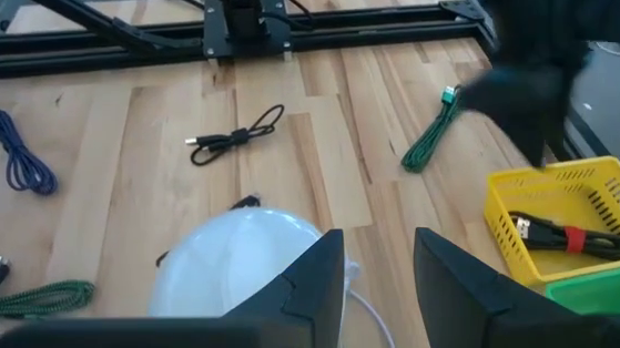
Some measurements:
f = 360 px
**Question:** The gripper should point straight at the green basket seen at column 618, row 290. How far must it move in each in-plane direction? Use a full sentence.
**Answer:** For the TCP to aim directly at the green basket seen at column 618, row 290, the required in-plane correction is 242mm right and 156mm down.

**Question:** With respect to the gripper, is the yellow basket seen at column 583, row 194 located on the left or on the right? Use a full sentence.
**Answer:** Aligning the TCP with the yellow basket seen at column 583, row 194 requires a shift to the right.

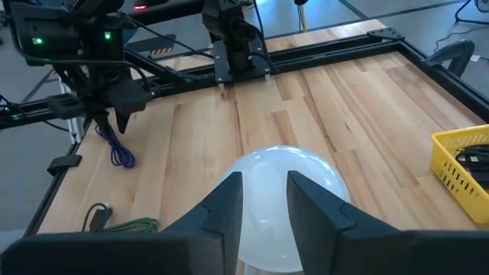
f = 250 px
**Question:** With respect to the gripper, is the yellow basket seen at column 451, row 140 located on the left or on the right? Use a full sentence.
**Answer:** Aligning the TCP with the yellow basket seen at column 451, row 140 requires a shift to the right.

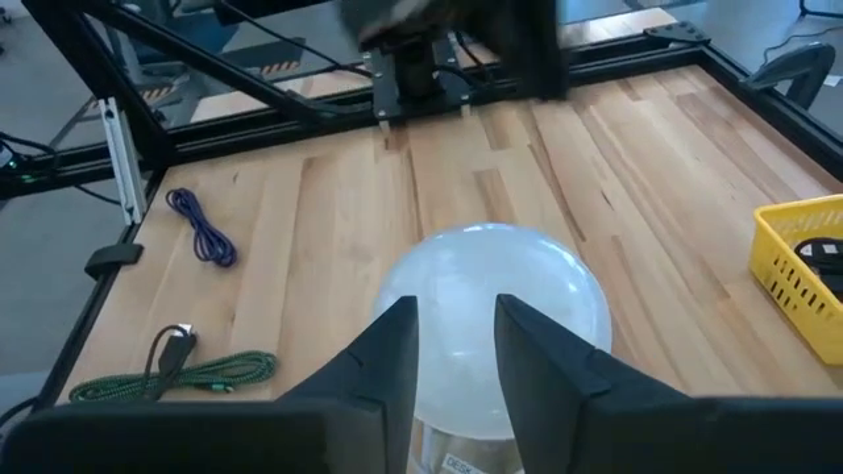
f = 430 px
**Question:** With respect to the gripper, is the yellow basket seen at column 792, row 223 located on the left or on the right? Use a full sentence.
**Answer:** Aligning the TCP with the yellow basket seen at column 792, row 223 requires a shift to the right.

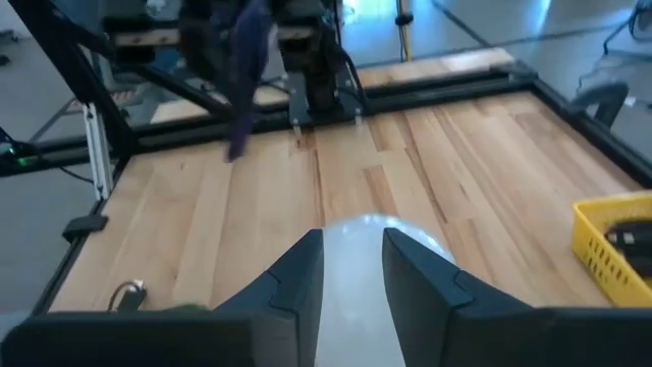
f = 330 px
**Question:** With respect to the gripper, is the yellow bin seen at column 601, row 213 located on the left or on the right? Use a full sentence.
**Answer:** Aligning the TCP with the yellow bin seen at column 601, row 213 requires a shift to the right.

